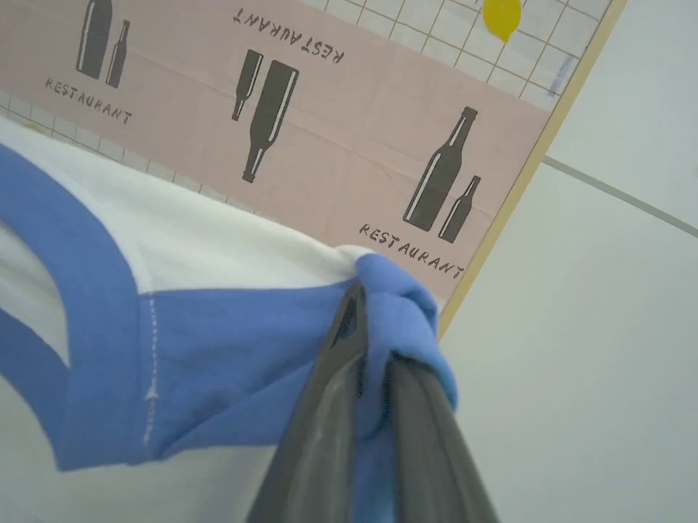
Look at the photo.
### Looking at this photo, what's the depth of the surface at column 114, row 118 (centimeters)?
The z-distance from the camera to the surface at column 114, row 118 is 57.4 centimeters.

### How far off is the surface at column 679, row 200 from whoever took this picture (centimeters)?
The estimated depth of the surface at column 679, row 200 from the camera is 63.1 centimeters.

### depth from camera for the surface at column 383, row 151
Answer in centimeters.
The depth of the surface at column 383, row 151 is 51.6 centimeters.

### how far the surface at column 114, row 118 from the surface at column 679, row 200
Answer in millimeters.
Taking depth into account, the surface at column 114, row 118 and the surface at column 679, row 200 are 1005 millimeters apart.

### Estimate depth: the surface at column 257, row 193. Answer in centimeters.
The estimated depth of the surface at column 257, row 193 from the camera is 56.2 centimeters.

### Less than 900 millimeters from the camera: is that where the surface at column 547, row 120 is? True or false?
true

